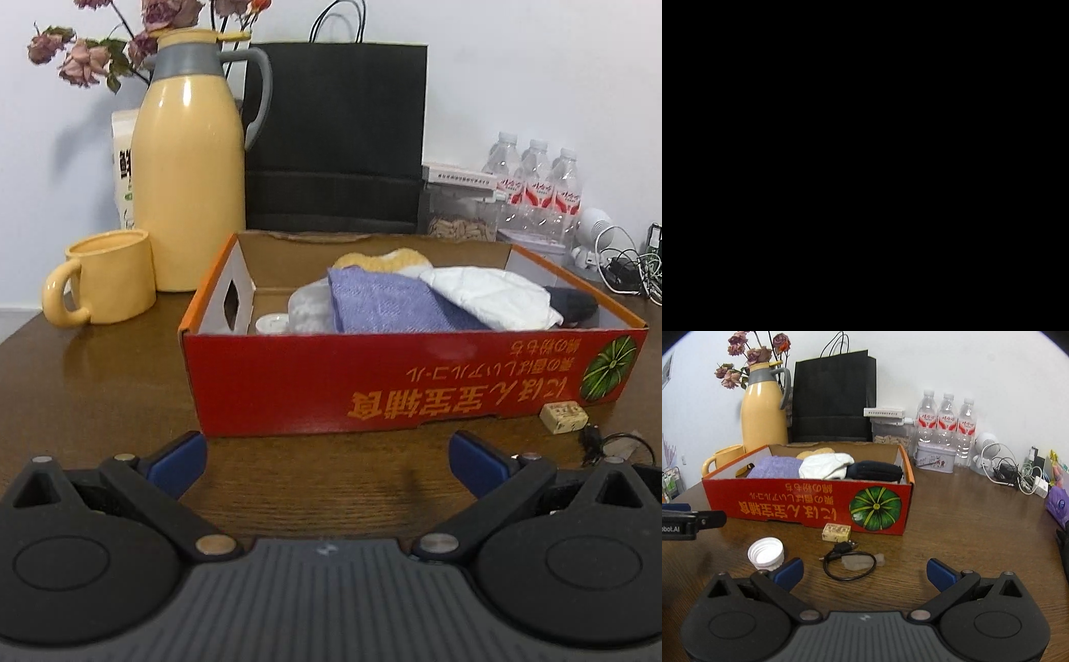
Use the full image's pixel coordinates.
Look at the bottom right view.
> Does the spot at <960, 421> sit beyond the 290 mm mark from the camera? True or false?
True.
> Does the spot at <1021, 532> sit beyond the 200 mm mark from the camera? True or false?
True.
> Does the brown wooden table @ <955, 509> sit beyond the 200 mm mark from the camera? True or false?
True.
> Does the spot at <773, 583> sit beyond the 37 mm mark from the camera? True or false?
True.
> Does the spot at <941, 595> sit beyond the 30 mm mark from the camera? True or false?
True.
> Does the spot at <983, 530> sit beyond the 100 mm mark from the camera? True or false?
True.
